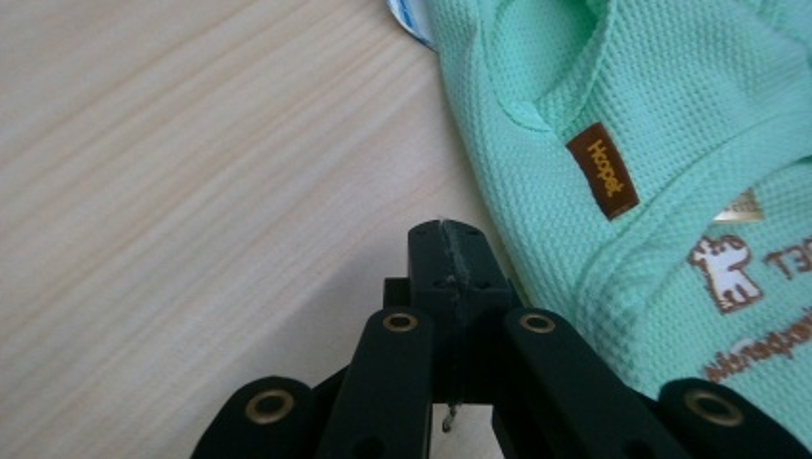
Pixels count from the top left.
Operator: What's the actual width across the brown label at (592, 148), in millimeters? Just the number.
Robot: 12
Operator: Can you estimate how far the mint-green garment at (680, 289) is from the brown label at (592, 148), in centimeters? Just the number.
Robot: 5.4
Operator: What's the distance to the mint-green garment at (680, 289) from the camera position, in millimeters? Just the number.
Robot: 131
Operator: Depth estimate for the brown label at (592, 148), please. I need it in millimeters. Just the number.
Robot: 145
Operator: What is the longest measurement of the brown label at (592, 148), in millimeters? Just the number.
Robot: 31
